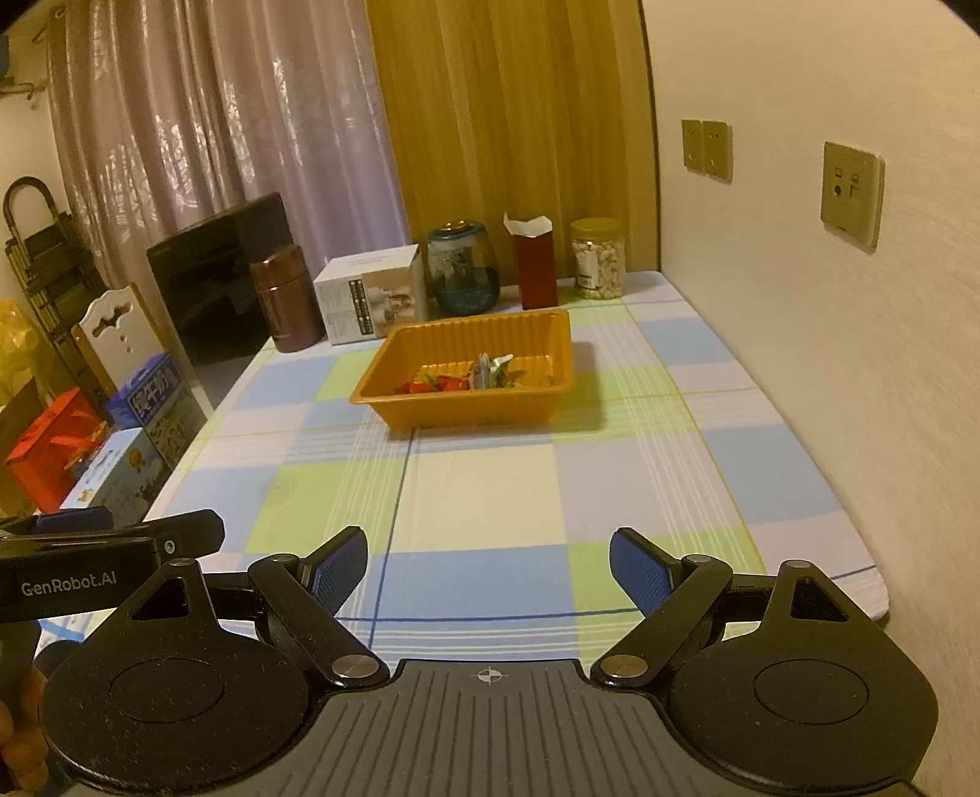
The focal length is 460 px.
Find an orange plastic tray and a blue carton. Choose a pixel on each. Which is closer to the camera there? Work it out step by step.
Orange plastic tray: at (447, 347), depth: about 69.3 cm
Blue carton: at (158, 402), depth: about 92.5 cm
Comparison: 69.3 < 92.5
Closer: orange plastic tray
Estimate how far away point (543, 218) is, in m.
0.793
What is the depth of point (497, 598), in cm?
37.2
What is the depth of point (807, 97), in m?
0.281
